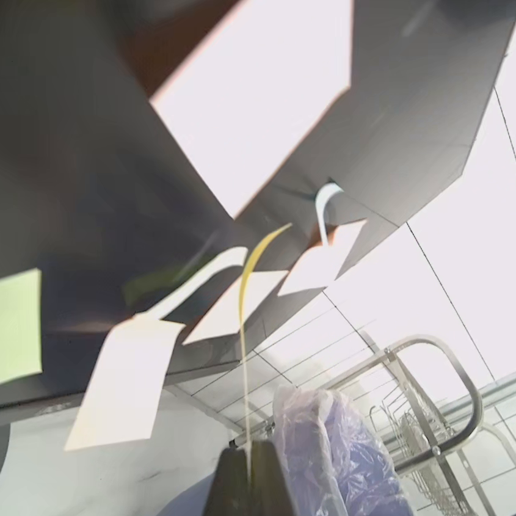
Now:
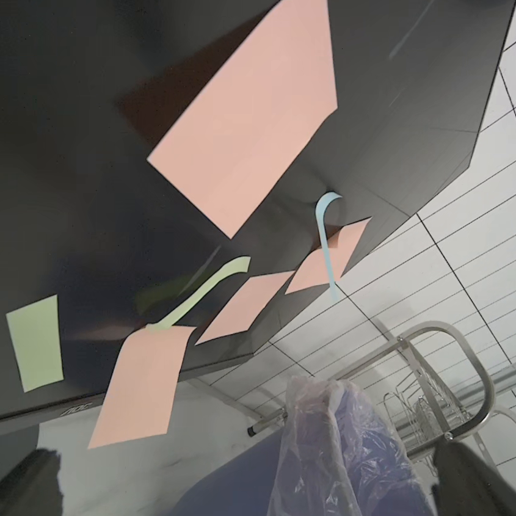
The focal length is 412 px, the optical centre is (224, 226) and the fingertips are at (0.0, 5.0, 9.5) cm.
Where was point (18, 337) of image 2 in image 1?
out of view
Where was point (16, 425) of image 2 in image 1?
out of view
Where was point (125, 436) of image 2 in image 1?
[104, 440]
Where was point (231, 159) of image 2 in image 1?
[238, 124]
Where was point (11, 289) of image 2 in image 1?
out of view
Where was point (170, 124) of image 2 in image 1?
[178, 61]
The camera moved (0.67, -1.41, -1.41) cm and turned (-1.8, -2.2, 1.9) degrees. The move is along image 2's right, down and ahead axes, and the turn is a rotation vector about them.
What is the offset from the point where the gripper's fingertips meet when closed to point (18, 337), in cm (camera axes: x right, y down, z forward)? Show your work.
Match in image 1: out of view, so can't triangulate
Depth by eye ≈ 17.8 cm
Right of the camera ≈ -9.0 cm
Down from the camera ≈ 4.5 cm
From the fingertips = (right, down, depth) - fingertips = (-9.0, 4.5, 17.8) - (0.0, 5.0, 9.5) = (-9.0, -0.5, 8.3) cm
Is that point where the fingertips would close? no
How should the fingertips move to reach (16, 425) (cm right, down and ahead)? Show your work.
Match in image 1: out of view, so can't triangulate
Depth by eye ≈ 24.4 cm
Right of the camera ≈ -12.4 cm
Down from the camera ≈ 11.1 cm
From the fingertips = (right, down, depth) - fingertips = (-12.4, 11.1, 24.4) - (0.0, 5.0, 9.5) = (-12.4, 6.1, 14.9) cm
Is that point where the fingertips would close? no
